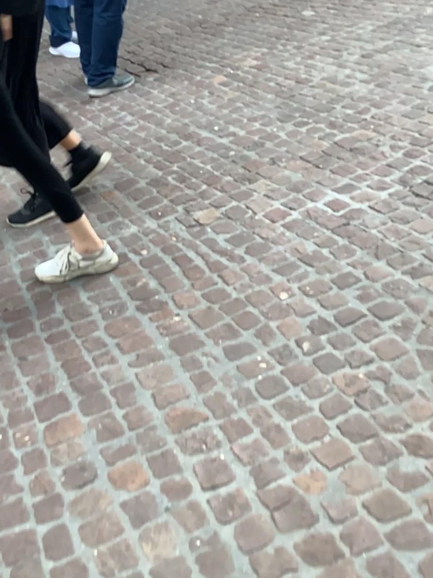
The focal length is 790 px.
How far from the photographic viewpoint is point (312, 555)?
1.72 metres

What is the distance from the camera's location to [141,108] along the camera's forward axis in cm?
428

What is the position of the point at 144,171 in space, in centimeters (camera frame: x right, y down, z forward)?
(-32, -53, 354)

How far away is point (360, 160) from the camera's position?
3.36m

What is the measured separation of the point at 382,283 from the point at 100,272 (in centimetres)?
98

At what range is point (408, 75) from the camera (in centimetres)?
418

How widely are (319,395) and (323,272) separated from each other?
2.04ft

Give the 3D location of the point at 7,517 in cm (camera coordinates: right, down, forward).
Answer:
(-49, 54, 192)

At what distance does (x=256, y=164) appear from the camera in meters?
3.47

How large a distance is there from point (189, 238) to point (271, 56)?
7.29 feet

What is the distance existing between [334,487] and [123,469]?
530mm

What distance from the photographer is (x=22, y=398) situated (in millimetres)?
2298

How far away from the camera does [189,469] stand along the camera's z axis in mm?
1973

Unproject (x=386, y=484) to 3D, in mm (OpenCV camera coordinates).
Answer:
(403, 461, 1856)

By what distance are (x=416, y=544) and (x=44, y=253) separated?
5.72 ft

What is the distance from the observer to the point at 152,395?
2236 mm

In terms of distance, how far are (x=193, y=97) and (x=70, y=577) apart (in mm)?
3078

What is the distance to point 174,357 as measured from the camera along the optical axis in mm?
2368
